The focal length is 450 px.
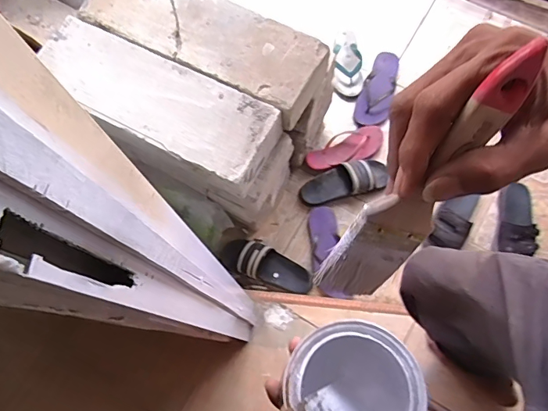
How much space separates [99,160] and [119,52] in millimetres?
896

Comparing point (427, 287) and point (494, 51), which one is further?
point (427, 287)

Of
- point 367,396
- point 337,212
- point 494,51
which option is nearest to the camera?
point 494,51

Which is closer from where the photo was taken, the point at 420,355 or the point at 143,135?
the point at 143,135

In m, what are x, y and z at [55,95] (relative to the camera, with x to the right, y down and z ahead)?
(-0.114, -0.057, 0.236)

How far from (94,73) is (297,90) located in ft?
1.566

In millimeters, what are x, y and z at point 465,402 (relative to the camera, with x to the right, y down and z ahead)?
(464, 479, 1071)

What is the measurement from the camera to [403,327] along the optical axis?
1.154 metres

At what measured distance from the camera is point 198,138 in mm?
985

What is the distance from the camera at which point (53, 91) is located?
233 millimetres

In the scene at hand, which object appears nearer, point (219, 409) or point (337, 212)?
point (219, 409)

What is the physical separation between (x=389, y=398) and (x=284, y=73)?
79.4 cm

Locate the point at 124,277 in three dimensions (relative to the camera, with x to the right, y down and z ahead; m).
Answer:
(-0.120, 0.058, 0.356)

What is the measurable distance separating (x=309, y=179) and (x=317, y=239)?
0.184 meters

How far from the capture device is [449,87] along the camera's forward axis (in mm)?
211

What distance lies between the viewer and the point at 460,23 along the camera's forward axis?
1511 millimetres

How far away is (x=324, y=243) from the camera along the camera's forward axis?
1.301 m

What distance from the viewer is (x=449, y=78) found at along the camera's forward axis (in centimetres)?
21.4

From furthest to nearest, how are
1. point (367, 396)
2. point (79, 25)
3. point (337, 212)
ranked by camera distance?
point (337, 212)
point (79, 25)
point (367, 396)

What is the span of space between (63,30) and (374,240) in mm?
1110

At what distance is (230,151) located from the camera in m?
0.970

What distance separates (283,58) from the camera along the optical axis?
1.034 m

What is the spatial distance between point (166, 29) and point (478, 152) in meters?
1.012
